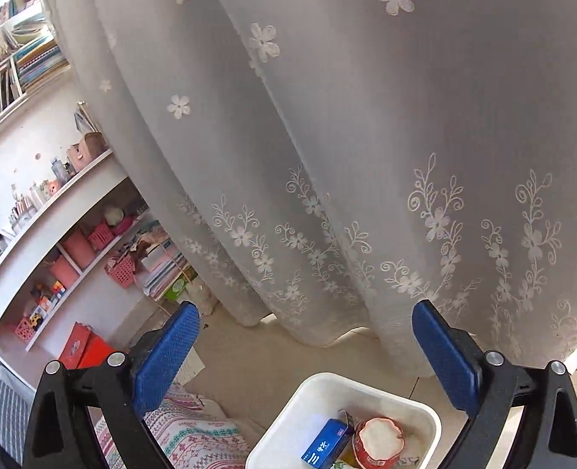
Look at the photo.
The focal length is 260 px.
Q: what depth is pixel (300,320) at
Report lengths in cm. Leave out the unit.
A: 58.4
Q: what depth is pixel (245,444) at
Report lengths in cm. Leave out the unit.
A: 41.4
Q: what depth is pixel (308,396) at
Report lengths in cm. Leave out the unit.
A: 35.0
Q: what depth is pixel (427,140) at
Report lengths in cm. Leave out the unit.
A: 21.7
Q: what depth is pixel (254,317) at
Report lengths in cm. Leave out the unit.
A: 82.8
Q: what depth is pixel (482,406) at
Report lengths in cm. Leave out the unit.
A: 4.3
